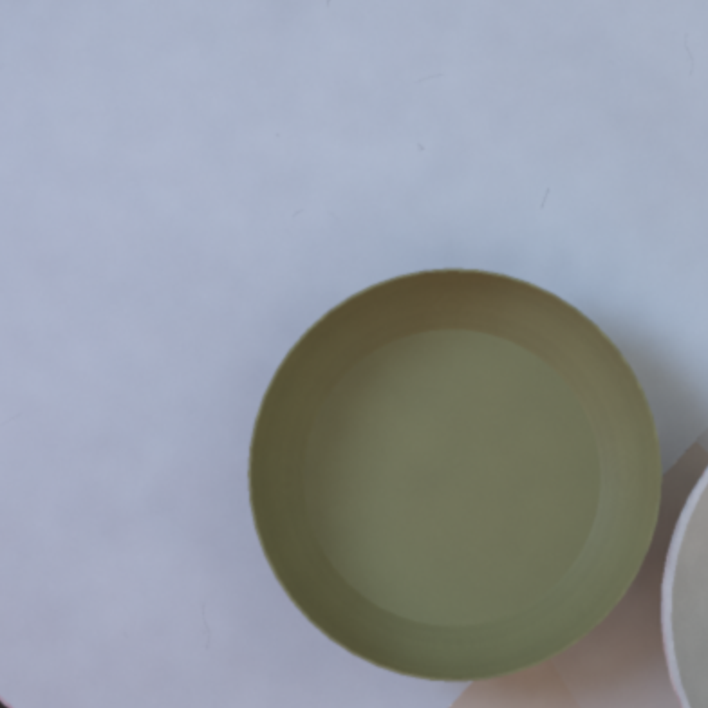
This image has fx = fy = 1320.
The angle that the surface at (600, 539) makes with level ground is 44 deg.
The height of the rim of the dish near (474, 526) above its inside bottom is 2.8 cm.
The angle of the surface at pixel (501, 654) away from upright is 31 deg.
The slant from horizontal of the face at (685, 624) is 46 deg.
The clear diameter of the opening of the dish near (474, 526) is 14.4 cm.
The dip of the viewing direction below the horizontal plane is 81 deg.
